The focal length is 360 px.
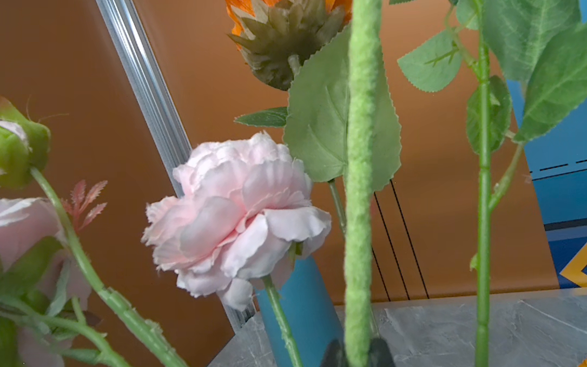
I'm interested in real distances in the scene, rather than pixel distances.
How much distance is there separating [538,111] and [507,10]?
5.3 cm

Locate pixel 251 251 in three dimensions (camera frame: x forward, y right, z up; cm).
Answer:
(14.9, -1.5, -2.4)

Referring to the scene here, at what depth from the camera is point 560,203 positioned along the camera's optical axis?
1.485 ft

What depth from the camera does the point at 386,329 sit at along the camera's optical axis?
21.99 inches

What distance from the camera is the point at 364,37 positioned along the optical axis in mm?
74

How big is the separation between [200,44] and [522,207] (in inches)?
23.69

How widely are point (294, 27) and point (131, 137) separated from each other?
588mm

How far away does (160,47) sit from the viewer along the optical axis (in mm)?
740

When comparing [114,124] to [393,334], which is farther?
[114,124]

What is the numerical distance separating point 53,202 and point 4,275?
1.19 inches

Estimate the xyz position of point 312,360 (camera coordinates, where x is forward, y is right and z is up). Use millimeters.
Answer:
(472, 28, -202)

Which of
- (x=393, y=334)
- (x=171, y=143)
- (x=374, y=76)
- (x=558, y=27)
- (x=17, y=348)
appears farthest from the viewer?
(x=171, y=143)

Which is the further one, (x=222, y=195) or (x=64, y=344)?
(x=64, y=344)

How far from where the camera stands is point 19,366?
0.165 m

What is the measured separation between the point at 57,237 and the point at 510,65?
200 mm

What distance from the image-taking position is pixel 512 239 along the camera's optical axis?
0.504 metres

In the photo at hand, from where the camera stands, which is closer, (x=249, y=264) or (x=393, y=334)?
(x=249, y=264)

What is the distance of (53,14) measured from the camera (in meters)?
0.663

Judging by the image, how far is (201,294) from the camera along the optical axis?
167mm

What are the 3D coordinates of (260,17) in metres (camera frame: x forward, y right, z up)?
(0.224, -0.019, 0.096)

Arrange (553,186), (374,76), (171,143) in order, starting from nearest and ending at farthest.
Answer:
(374,76)
(553,186)
(171,143)

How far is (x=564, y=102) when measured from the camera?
0.100 m

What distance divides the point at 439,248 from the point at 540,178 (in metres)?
0.187
